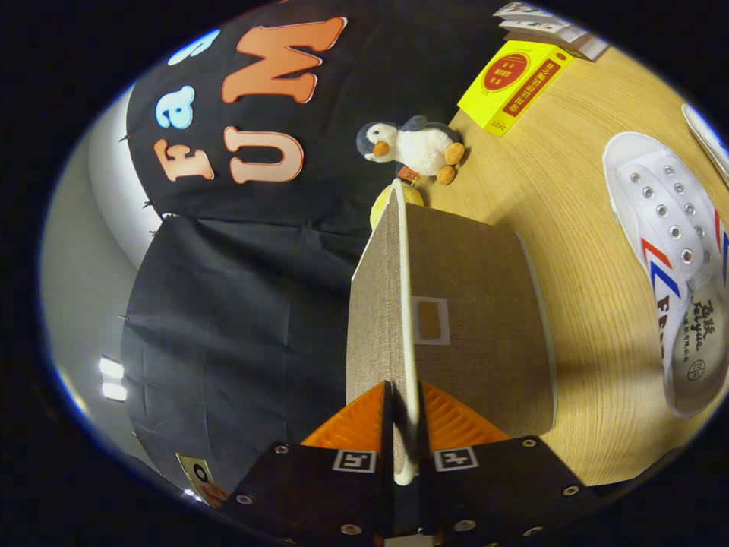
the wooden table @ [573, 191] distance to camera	178 mm.
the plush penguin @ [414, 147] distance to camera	419 mm.
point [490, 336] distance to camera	167 mm.
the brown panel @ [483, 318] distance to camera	174 mm.
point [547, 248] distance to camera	215 mm.
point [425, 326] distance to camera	159 mm.
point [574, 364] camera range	150 mm.
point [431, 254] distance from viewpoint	194 mm.
